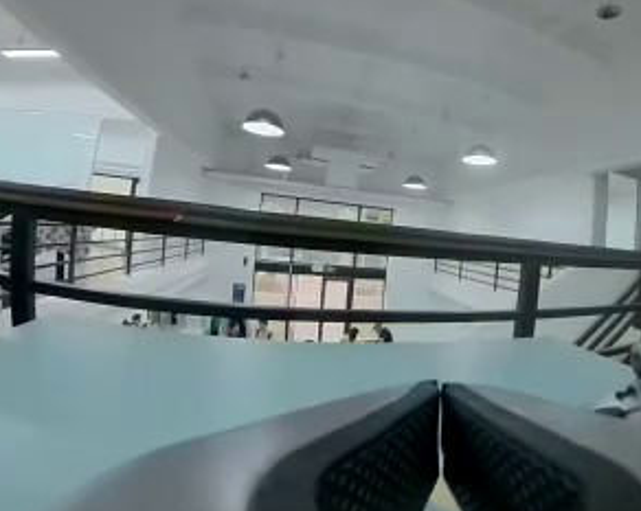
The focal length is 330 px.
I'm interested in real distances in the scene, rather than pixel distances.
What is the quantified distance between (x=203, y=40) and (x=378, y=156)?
3.774m

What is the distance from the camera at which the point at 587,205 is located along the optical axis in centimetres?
356.2

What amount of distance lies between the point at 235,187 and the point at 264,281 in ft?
6.832

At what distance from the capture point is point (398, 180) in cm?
642.9

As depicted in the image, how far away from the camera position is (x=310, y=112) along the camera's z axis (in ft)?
19.904

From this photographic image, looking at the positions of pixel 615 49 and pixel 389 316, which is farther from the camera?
pixel 615 49

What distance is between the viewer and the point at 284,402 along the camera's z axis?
476 mm

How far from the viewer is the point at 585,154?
3.452 metres

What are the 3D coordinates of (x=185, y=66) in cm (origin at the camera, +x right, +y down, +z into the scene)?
(-220.6, -276.0, 473.5)

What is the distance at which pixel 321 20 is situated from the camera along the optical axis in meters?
3.753

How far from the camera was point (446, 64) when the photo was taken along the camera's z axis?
157.93 inches

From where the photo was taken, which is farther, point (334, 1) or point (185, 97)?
point (185, 97)

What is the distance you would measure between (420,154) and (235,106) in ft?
12.555

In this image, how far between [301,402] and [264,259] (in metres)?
7.101

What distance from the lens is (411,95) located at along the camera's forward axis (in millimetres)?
5099

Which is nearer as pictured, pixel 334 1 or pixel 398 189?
pixel 334 1

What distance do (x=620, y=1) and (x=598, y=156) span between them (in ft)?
6.769

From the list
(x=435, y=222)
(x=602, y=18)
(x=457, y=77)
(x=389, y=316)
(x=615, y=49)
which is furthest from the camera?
(x=435, y=222)

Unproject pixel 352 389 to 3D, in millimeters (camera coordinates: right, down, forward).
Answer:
(43, 214, 522)

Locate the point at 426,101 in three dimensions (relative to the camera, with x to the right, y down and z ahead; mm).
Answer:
(1741, -2695, 5191)

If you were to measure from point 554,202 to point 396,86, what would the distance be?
10.586 ft

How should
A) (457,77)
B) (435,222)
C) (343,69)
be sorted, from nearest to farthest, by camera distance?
(457,77) → (343,69) → (435,222)

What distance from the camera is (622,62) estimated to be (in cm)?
260.8
